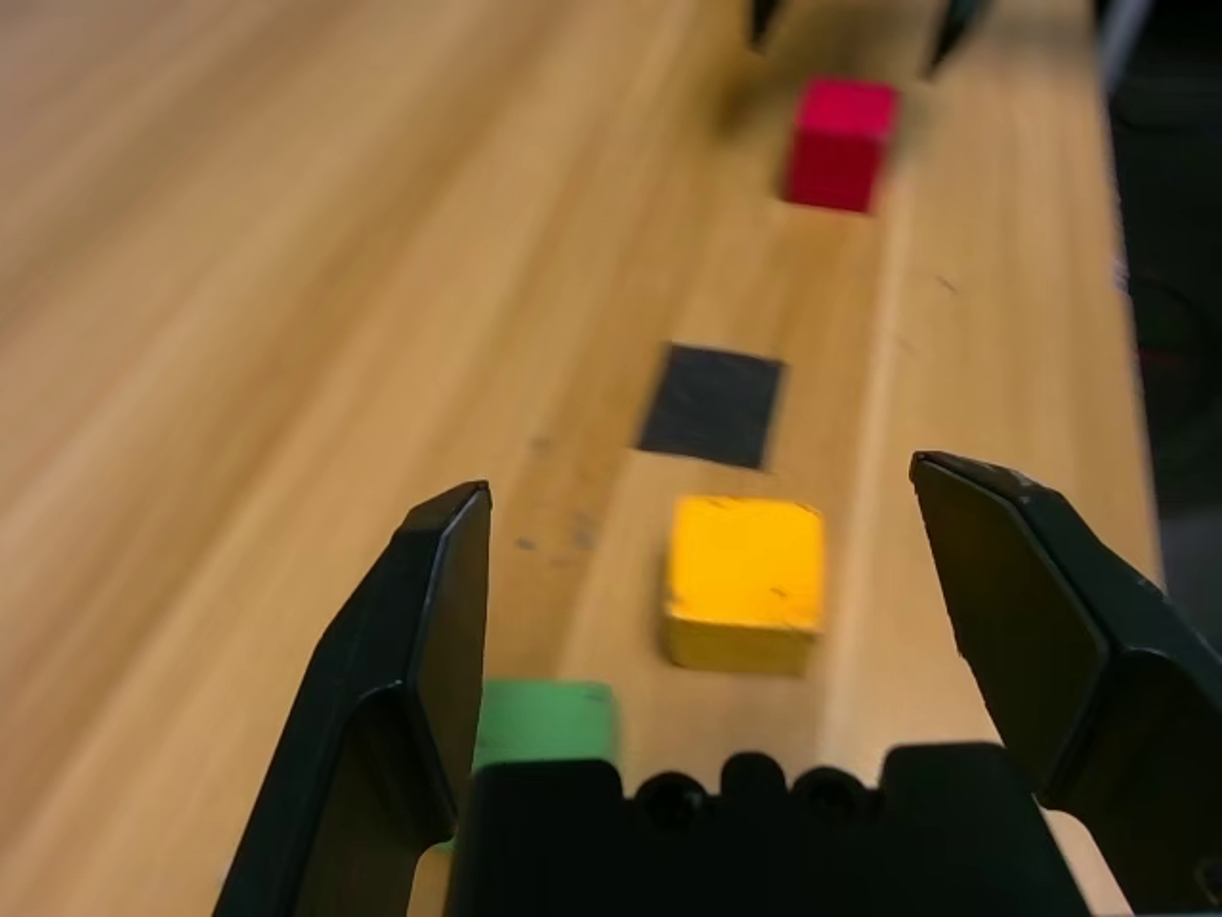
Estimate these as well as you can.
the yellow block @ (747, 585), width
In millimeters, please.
Best guess: 43 millimeters.
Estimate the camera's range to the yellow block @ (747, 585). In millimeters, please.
206 millimeters.
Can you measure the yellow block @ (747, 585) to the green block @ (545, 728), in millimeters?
Roughly 65 millimeters in a straight line.
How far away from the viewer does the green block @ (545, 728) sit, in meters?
The green block @ (545, 728) sits about 0.187 meters away.
